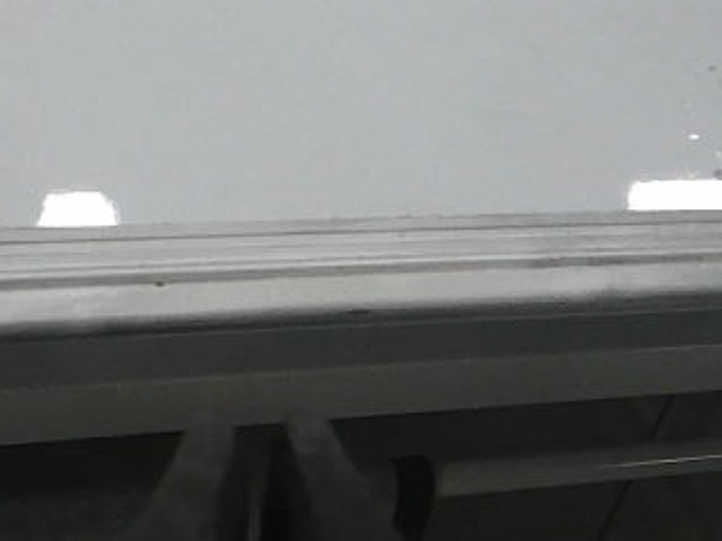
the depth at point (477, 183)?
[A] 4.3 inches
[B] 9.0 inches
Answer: B
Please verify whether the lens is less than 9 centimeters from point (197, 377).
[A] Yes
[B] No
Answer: B
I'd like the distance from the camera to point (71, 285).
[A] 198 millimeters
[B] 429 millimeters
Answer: A
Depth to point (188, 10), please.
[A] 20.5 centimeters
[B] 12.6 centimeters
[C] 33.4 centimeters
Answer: A
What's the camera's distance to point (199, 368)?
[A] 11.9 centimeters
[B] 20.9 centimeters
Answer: B
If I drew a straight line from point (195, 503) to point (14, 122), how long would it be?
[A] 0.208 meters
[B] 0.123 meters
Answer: B
